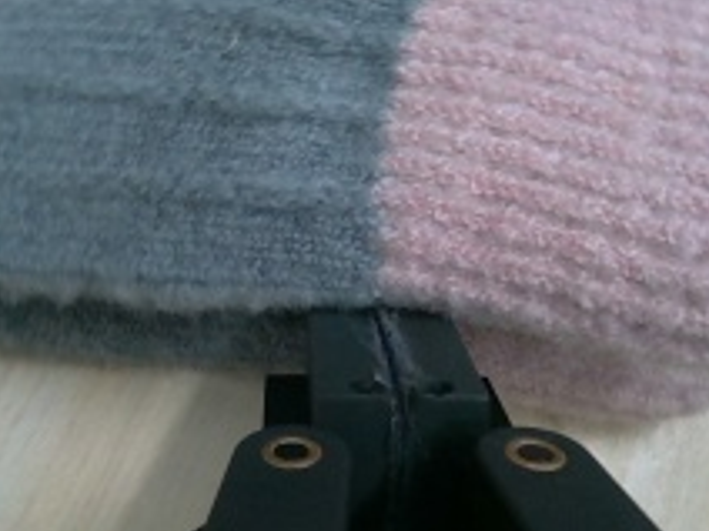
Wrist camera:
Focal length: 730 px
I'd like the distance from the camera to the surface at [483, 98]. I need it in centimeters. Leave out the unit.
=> 10.0
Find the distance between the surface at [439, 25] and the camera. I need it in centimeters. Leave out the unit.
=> 10.5
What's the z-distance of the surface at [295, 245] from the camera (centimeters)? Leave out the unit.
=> 9.7
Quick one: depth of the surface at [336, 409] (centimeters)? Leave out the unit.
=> 7.3
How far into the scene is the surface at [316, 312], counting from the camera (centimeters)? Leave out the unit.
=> 8.7
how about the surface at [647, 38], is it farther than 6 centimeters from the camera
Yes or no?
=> Yes.
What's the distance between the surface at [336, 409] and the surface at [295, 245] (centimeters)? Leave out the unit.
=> 3.0
